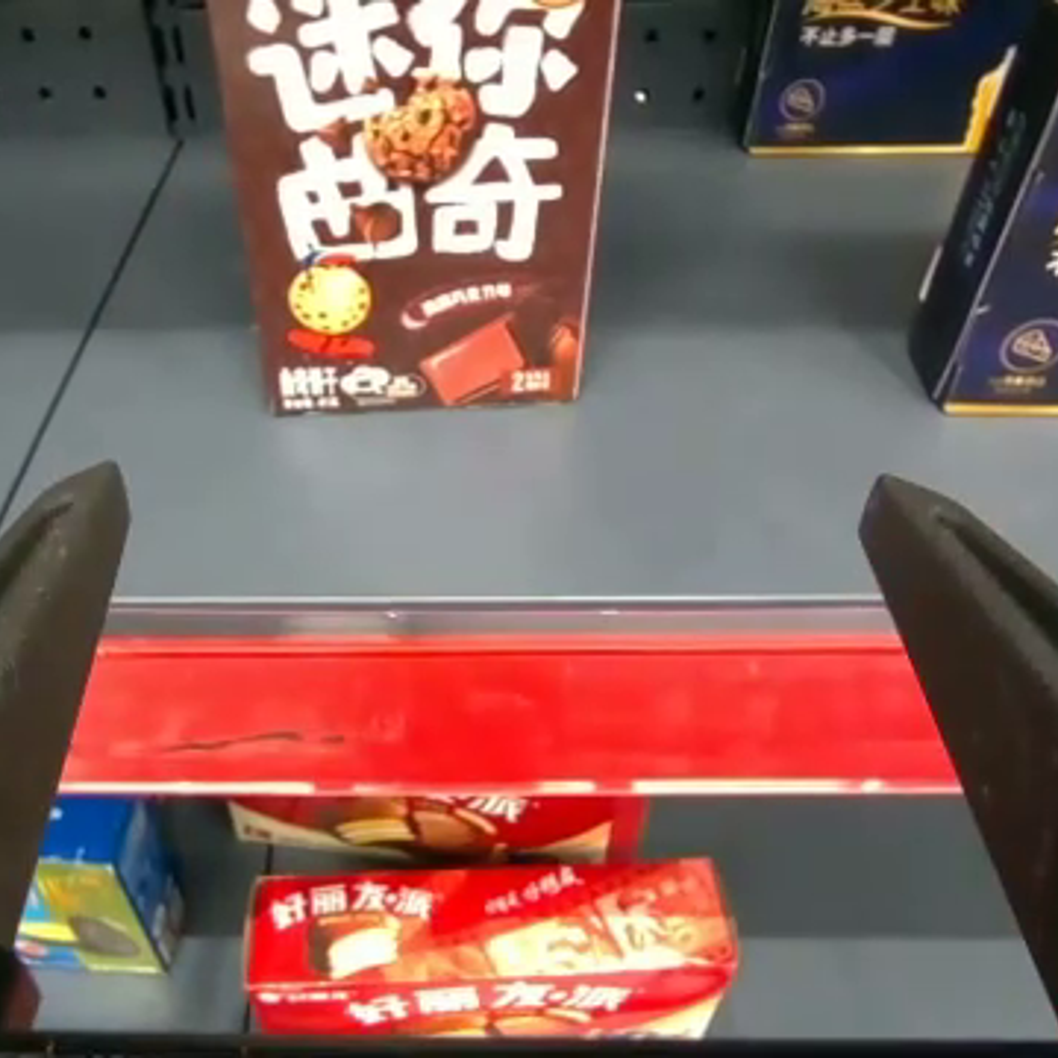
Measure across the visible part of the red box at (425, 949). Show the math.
True size ≈ 24.3 cm
Edge pixels: (248, 949), (736, 949)
Apparent size = 736 − 248 = 488 px
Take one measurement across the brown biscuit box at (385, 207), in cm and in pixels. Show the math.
True size ≈ 9.0 cm
Edge pixels: (239, 207), (595, 207)
Apparent size = 595 − 239 = 356 px
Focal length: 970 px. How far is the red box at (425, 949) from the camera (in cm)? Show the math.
Distance from the camera = focal length × true size / apparent size = 970 × 24.3 / 488 = 48.3 cm
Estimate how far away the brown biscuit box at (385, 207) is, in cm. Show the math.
Distance from the camera = focal length × true size / apparent size = 970 × 9.0 / 356 = 24.5 cm
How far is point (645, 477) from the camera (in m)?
0.259
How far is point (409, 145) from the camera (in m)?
0.232
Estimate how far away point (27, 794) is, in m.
0.093
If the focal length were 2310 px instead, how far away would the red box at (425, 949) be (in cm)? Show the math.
Distance from the camera = focal length × true size / apparent size = 2310 × 24.3 / 488 = 115.0 cm
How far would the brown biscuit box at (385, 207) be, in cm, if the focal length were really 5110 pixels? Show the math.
Distance from the camera = focal length × true size / apparent size = 5110 × 9.0 / 356 = 129.2 cm
